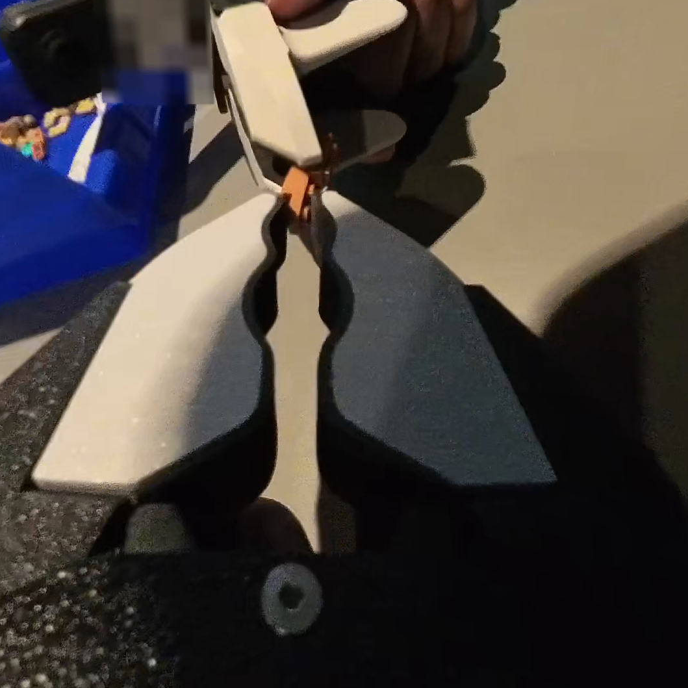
What depth would a depth sensor at the camera report for the grey table near x=621, y=91 in centimetres? Tell me briefly.

Roughly 20.0 cm from the viewpoint.

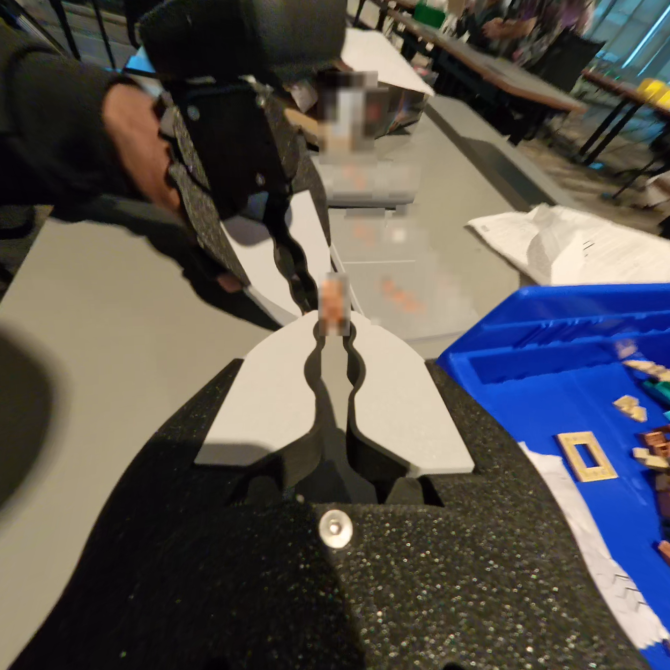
What depth would a depth sensor at the camera report for the white paper sheet near x=580, y=246 in centimetres? Tell me briefly.

Roughly 29.7 cm from the viewpoint.

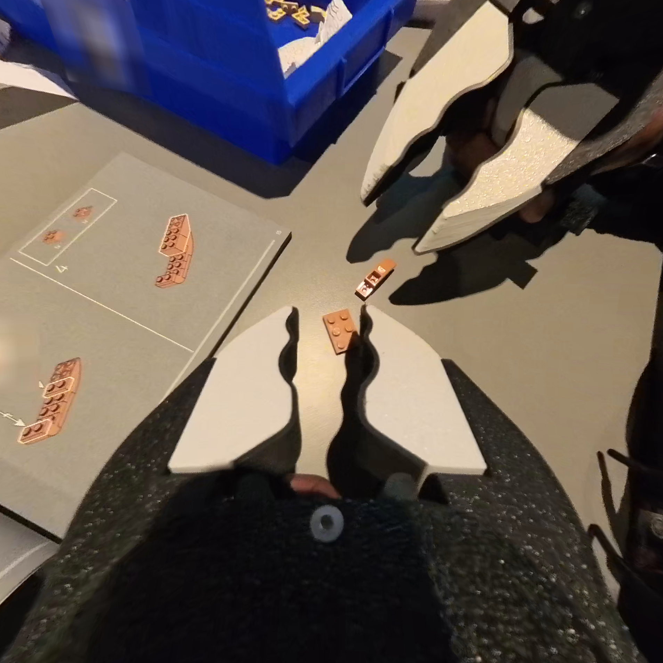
What depth would a depth sensor at the camera report for the open instruction booklet near x=116, y=287 in centimetres? Tell me briefly.

Roughly 15.4 cm from the viewpoint.

